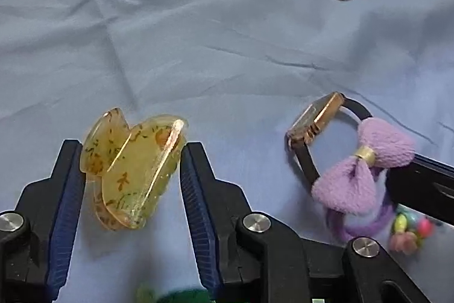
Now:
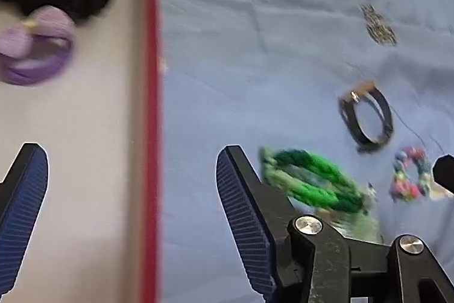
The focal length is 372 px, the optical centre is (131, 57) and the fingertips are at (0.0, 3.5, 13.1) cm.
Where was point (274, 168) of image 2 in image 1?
out of view
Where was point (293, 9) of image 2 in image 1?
[185, 3]
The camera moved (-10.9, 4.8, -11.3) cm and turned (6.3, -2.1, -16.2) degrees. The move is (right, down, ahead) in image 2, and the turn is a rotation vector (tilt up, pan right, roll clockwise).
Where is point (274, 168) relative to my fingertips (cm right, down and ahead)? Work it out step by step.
Match in image 1: out of view, so can't triangulate
Depth by eye ≈ 22.1 cm
Right of the camera ≈ 9.3 cm
Down from the camera ≈ 7.2 cm
Offset = (right, down, depth) - fingertips = (9.3, 7.2, 22.1) - (0.0, 3.5, 13.1) = (9.3, 3.7, 9.0) cm
Between the fingers? no
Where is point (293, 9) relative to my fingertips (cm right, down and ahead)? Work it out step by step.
Match in image 1: (185, 3)
Lens distortion: too large to triangulate
Depth by eye ≈ 32.5 cm
Right of the camera ≈ 15.2 cm
Down from the camera ≈ -4.5 cm
Offset = (right, down, depth) - fingertips = (15.2, -4.5, 32.5) - (0.0, 3.5, 13.1) = (15.2, -8.0, 19.4) cm
Between the fingers? no
